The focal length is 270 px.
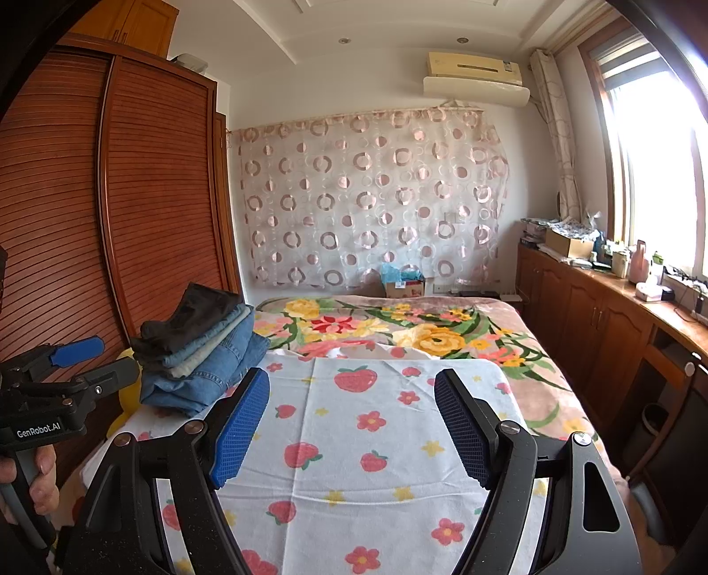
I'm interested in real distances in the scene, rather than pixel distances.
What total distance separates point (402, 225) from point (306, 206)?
2.601 feet

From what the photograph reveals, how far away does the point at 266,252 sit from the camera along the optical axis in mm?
2330

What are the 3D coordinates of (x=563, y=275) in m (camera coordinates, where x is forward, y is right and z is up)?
(1.343, 1.318, 0.169)

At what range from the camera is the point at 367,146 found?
6.222ft

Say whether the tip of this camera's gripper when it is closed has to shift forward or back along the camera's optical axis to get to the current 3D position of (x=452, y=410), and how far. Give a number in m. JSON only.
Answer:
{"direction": "back", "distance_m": 0.034}

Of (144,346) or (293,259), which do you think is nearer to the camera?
(144,346)

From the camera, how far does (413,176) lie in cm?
192.6

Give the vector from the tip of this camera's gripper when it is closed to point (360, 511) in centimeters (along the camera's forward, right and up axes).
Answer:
(11.8, 0.7, -20.3)

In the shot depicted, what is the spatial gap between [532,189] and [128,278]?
8.830 ft

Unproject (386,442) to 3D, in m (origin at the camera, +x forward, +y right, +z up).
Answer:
(0.349, 0.046, -0.197)

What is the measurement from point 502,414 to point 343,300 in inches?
50.28

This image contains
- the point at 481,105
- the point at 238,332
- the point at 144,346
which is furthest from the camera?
the point at 481,105

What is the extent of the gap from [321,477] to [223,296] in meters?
0.409

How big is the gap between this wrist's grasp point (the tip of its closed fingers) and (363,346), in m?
0.792

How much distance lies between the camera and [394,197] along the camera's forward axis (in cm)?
200.8

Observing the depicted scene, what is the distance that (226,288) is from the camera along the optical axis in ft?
4.690

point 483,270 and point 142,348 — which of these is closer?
point 142,348

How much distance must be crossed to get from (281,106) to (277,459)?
2537 mm

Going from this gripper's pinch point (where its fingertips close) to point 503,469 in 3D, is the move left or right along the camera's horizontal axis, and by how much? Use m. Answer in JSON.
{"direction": "right", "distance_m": 0.041}

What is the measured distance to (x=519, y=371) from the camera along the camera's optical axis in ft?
2.681

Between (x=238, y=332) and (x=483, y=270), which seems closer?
(x=238, y=332)

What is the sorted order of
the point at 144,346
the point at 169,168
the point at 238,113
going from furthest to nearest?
the point at 238,113 > the point at 169,168 > the point at 144,346

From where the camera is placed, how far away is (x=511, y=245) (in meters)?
1.989

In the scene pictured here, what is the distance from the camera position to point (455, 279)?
2.127 m

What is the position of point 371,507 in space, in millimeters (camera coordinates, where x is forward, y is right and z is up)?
(251, 21, -237)

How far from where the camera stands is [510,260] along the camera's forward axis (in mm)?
2030

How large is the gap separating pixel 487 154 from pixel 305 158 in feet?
4.835
